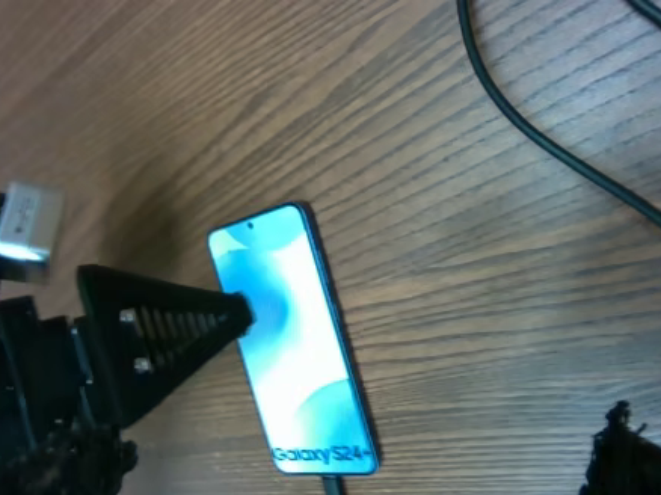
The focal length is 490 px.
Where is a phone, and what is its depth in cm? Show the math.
Location: (264, 248)
Edge pixels: (255, 214), (332, 474)
Size in the image = sqrt((332 - 255)^2 + (474 - 214)^2) = 271 px
Actual size: about 15.8 cm
Distance from the camera = focal length * actual size / size in the image = 490 * 15.8 / 271 = 28.6 cm
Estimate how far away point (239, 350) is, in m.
0.313
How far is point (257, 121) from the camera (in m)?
0.274
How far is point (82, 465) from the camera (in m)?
0.080
